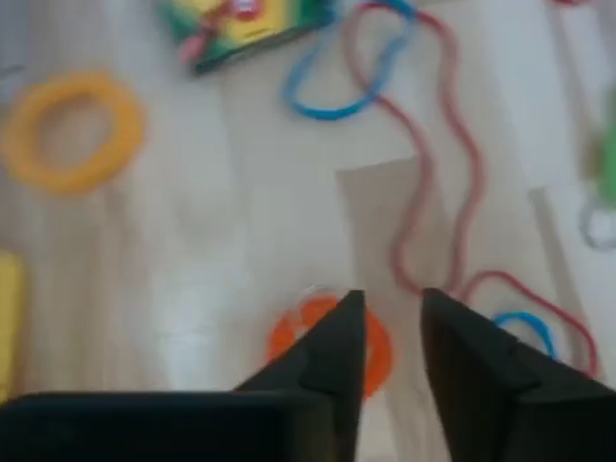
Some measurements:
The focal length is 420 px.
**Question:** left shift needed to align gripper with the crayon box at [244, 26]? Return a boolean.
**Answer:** true

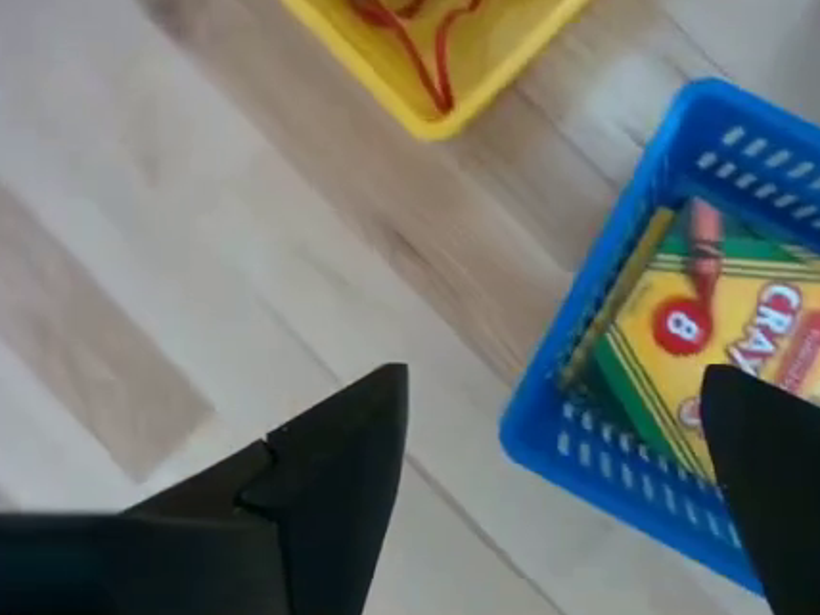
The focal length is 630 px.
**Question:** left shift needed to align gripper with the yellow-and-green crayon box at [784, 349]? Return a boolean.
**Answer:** false

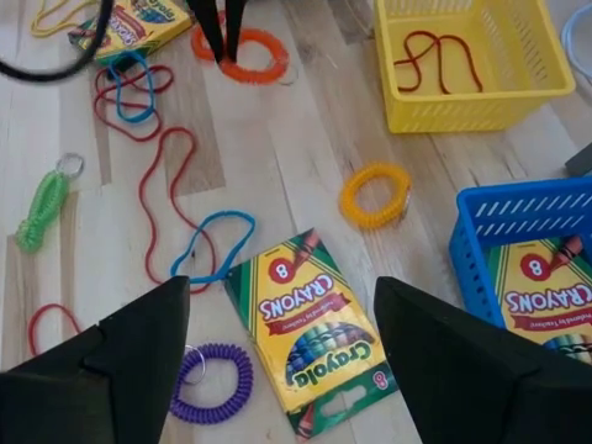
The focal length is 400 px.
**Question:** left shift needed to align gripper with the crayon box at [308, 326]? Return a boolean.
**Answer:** false

